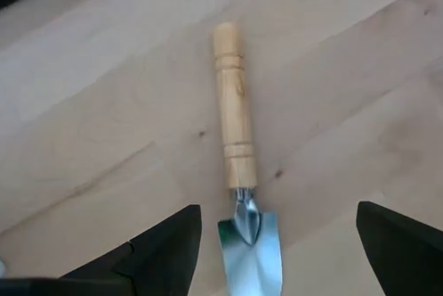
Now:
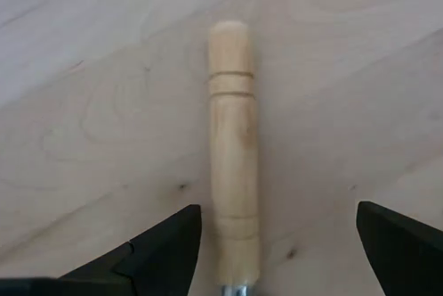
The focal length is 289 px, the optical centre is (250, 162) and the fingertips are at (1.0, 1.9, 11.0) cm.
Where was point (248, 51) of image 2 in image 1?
[237, 40]
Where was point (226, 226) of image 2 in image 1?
[231, 150]
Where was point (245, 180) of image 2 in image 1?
[242, 119]
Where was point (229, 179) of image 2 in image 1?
[231, 121]
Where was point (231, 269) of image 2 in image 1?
[237, 178]
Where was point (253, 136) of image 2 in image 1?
[245, 93]
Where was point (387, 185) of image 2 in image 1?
[340, 124]
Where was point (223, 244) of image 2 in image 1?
[230, 162]
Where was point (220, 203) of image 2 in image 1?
[226, 136]
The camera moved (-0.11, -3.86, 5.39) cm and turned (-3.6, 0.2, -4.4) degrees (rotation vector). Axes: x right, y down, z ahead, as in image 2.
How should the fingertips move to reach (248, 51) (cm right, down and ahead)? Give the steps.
Same point in image 1: (237, 40)
Lens distortion: small
Corrected for the turn = (237, 40) rotated by (3.6, -0.2, 4.4) degrees = (246, 17)
Shift in y = 17 - 51 = -34 px
Pixels from centre = 17 - 162 = -145 px
Depth = (focal length * move down - pixels from centre * move ahead) / shift = (289 * (-3.86) - (-145) * 5.39) / (-34) = (-1115.54 - (-781.55)) / (-34) = -333.99 / (-34) = 9.8 cm
Right of the camera = (x - centre x) * depth / focal length = (248 - 250) * 9.8 / 289 = -0.1 cm
Down from the camera = (y - centre y) * depth / focal length = (51 - 162) * 9.8 / 289 = -3.8 cm
From the fingertips = (right, down, depth) - fingertips = (-0.1, -3.8, 9.8) - (1.0, 1.9, 11.0) = (-1.1, -5.7, -1.2) cm
Between the fingers? no
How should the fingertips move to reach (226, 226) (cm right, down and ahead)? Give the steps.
Same point in image 1: (231, 150)
Lens distortion: small
Corrected for the turn = (231, 150) rotated by (3.6, -0.2, 4.4) degrees = (232, 130)
Shift in y = 130 - 226 = -96 px
Pixels from centre = 130 - 162 = -32 px
Depth = (focal length * move down - pixels from centre * move ahead) / shift = (289 * (-3.86) - (-32) * 5.39) / (-96) = (-1115.54 - (-172.48)) / (-96) = -943.06 / (-96) = 9.8 cm
Right of the camera = (x - centre x) * depth / focal length = (226 - 250) * 9.8 / 289 = -0.8 cm
Down from the camera = (y - centre y) * depth / focal length = (226 - 162) * 9.8 / 289 = 2.2 cm
From the fingertips = (right, down, depth) - fingertips = (-0.8, 2.2, 9.8) - (1.0, 1.9, 11.0) = (-1.8, 0.3, -1.2) cm
Between the fingers? yes
